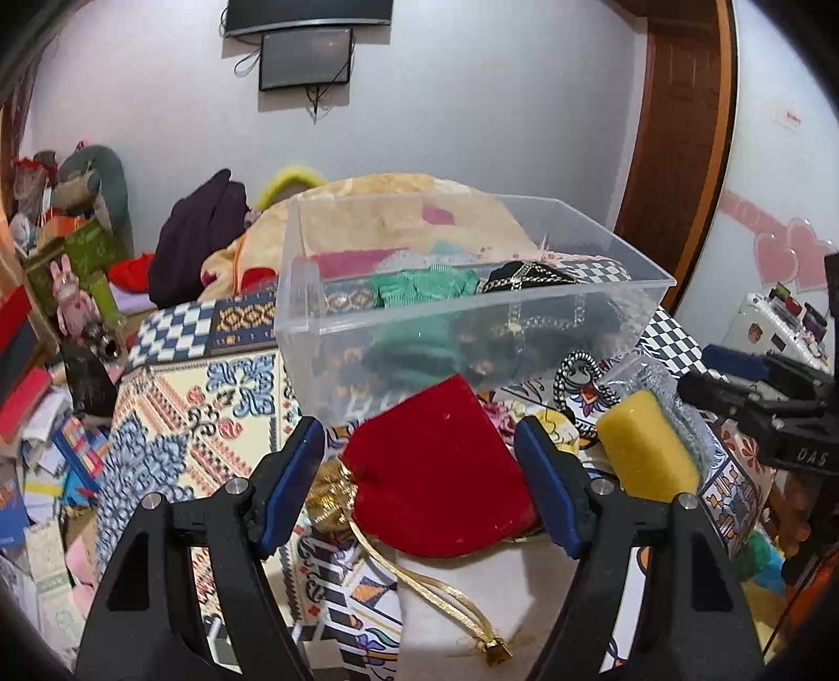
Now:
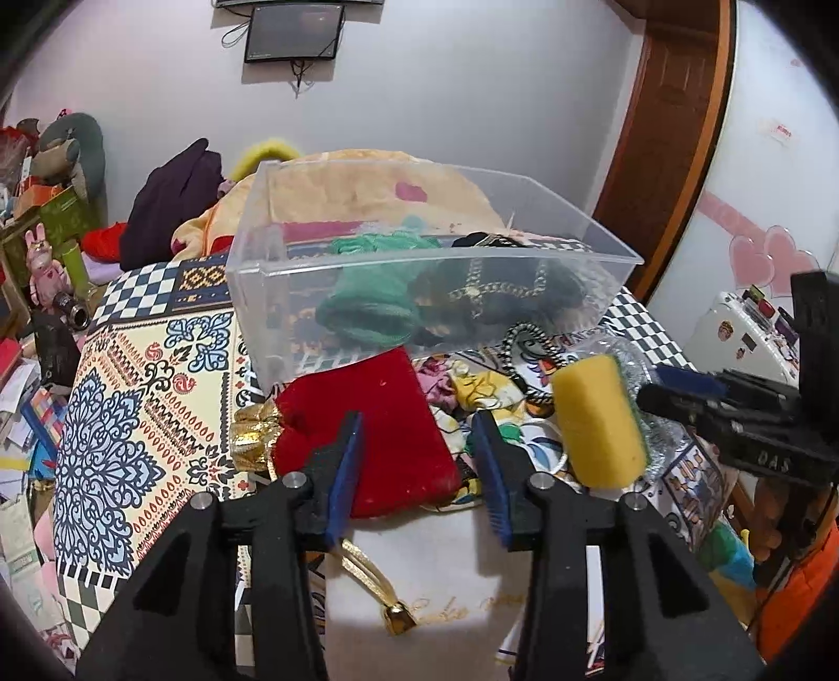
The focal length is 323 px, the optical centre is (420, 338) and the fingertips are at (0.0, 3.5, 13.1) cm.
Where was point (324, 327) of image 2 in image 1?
[371, 371]
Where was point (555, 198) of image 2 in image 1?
[584, 218]
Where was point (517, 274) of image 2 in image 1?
[557, 308]
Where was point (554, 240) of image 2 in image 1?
[584, 259]
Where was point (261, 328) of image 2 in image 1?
[311, 378]
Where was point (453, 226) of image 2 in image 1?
[484, 250]
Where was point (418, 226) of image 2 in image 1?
[450, 252]
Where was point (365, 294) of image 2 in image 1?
[411, 336]
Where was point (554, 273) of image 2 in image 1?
[592, 303]
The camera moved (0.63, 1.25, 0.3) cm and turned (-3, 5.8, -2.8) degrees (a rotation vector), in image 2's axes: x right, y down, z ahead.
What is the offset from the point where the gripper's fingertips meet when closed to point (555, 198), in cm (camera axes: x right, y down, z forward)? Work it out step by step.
Same point in image 1: (584, 218)
Lens distortion: too large to triangulate
Depth ~ 25.9 cm
Right of the camera ~ 12.5 cm
Down from the camera ~ -12.9 cm
Offset = (right, down, depth) - fingertips = (12.5, -12.9, 25.9) - (0.0, 3.5, 13.1) = (12.5, -16.4, 12.8) cm
If I closed now, would that point be between the fingertips? no
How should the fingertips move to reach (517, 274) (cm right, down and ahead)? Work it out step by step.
Same point in image 1: (557, 308)
Lens distortion: too large to triangulate
Depth ~ 15.9 cm
Right of the camera ~ 5.0 cm
Down from the camera ~ -3.3 cm
Offset = (right, down, depth) - fingertips = (5.0, -3.3, 15.9) - (0.0, 3.5, 13.1) = (5.0, -6.8, 2.8) cm
If I closed now, would that point be between the fingertips? no
